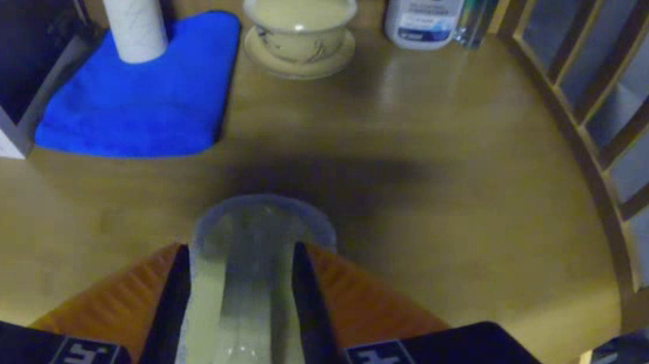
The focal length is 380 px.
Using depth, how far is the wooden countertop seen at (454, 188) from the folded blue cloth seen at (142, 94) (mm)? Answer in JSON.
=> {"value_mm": 223}
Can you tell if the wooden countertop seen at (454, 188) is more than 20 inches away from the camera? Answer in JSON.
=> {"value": false}
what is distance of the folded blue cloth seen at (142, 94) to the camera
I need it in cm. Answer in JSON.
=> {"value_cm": 23.5}
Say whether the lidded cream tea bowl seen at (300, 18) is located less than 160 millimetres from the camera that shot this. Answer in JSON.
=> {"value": false}
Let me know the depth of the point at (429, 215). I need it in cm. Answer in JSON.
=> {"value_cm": 22.4}
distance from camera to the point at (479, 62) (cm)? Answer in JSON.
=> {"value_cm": 31.1}
